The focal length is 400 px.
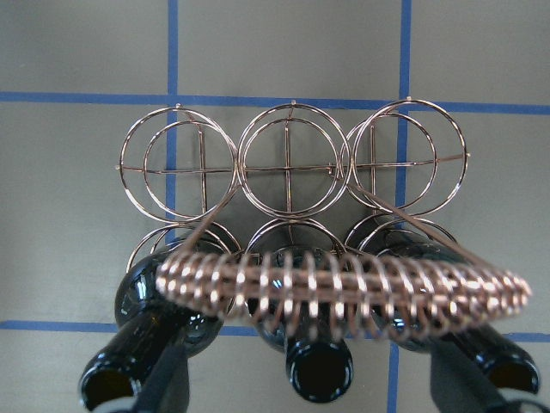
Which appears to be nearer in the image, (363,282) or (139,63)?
(363,282)

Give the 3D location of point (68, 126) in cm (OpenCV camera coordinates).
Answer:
(-21.8, -8.0, 40.9)

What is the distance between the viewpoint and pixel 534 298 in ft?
1.377

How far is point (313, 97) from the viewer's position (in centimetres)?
40.8

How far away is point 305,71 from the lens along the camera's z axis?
1.333 feet

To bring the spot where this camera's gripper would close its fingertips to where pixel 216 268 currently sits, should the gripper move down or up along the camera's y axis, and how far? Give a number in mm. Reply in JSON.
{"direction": "up", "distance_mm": 44}

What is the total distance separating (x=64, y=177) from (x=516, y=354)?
0.416m

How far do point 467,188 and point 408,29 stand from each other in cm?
17.4

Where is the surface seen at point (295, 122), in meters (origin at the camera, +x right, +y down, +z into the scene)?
(0.015, -0.084, 0.408)

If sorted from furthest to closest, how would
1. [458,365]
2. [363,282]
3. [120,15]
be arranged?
[120,15], [458,365], [363,282]

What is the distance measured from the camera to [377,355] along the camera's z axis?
0.421m

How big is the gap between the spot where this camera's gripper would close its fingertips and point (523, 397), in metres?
0.090

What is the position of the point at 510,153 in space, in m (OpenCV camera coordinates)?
(0.240, -0.053, 0.412)

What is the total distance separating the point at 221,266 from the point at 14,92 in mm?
425

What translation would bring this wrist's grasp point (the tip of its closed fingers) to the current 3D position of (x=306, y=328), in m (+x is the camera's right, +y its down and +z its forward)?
(0.001, -0.006, 0.014)

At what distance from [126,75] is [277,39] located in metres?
0.158

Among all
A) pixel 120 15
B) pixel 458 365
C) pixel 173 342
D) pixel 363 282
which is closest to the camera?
pixel 363 282

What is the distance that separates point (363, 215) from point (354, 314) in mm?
319

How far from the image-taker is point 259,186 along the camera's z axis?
16.21 inches

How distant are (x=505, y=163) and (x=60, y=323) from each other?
1.630 feet

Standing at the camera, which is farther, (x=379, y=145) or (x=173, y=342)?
(x=379, y=145)

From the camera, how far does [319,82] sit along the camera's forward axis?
40.7cm

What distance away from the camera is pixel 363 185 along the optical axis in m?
0.413

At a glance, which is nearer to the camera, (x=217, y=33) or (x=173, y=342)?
(x=173, y=342)

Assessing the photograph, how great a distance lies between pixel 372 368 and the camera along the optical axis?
42.2 centimetres

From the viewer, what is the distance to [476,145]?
0.412 m

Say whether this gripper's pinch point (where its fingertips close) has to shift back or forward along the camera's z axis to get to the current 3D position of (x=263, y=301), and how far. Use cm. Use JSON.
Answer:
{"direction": "back", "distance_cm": 6.8}
